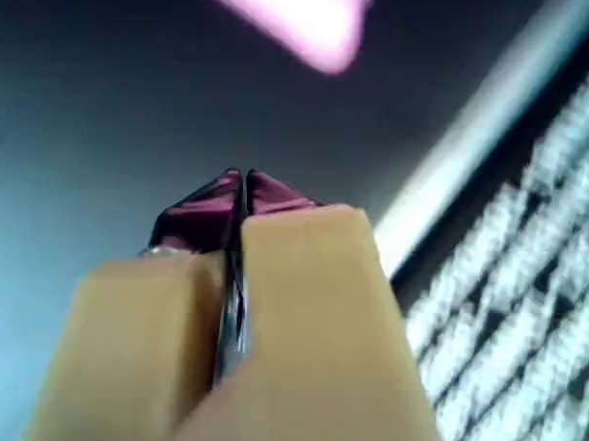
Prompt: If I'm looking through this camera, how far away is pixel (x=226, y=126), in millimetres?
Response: 347 mm, roughly.

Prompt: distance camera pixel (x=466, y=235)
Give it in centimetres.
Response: 53.9 cm.

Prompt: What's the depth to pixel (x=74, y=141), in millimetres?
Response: That's 299 mm.

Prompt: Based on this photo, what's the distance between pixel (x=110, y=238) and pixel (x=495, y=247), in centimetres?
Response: Somewhere around 38.3 cm.

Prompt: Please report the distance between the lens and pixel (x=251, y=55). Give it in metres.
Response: About 0.333 m from the camera.

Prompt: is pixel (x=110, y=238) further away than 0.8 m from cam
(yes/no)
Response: no

